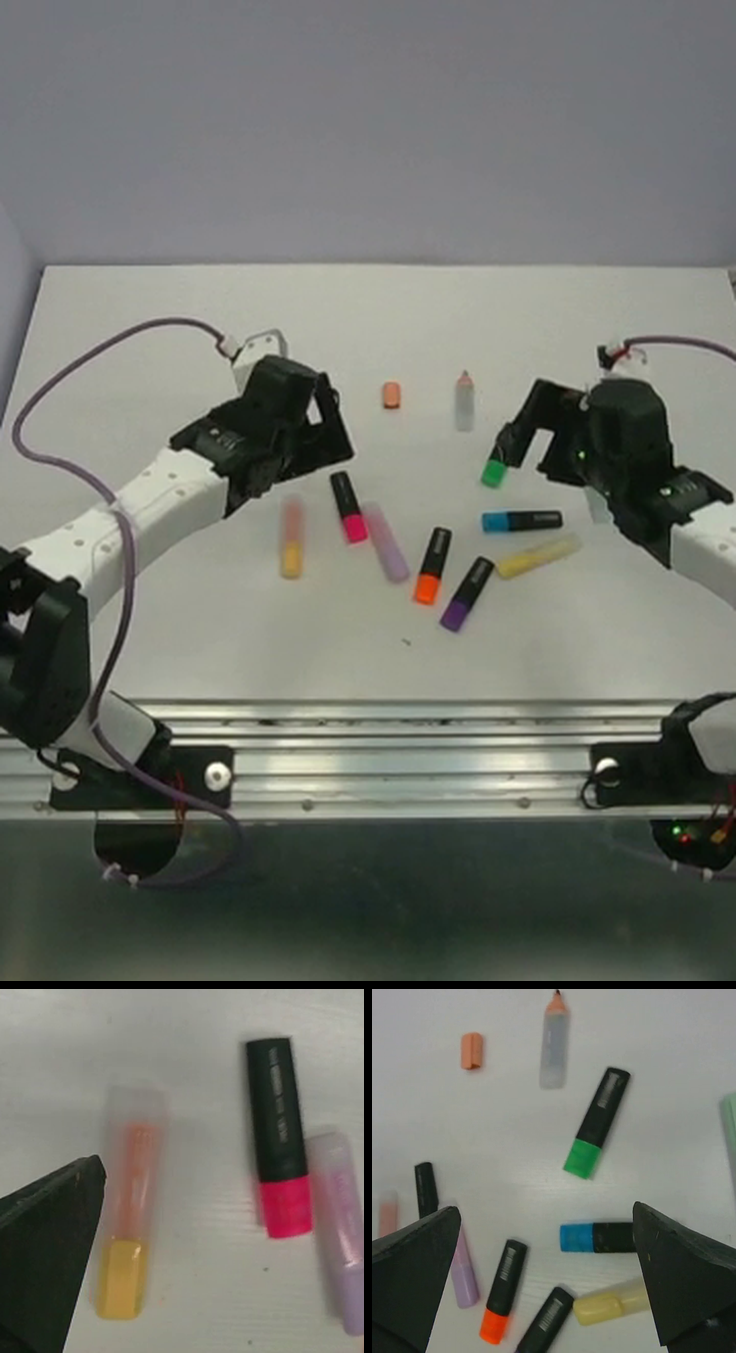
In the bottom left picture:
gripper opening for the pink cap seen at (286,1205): 28 mm
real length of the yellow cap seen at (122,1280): 40 mm
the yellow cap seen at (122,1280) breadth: 22 mm
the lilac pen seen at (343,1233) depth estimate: 271 mm
